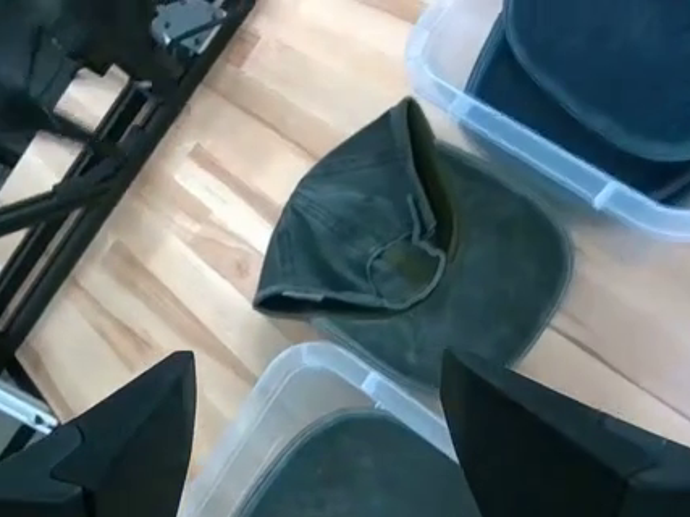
Estimate how much forward motion is left before the fingertips draw even with the denim seen at (501, 83). Answer: About 9.4 inches along the axis.
Estimate how much forward motion is left before the fingertips draw even with the hat seen at (419, 257). Answer: About 11.5 inches along the axis.
How big is the sideways gap from the hand to the hat seen at (419, 257), and which way? Answer: It's 3.9 inches to the right.
Check: the denim seen at (501, 83) lies to the left of the end effector? (yes/no) Answer: No
Looking at the wrist feed, should the fingers be moved up or down to point at the denim seen at (501, 83)? Answer: Up from the camera's view.
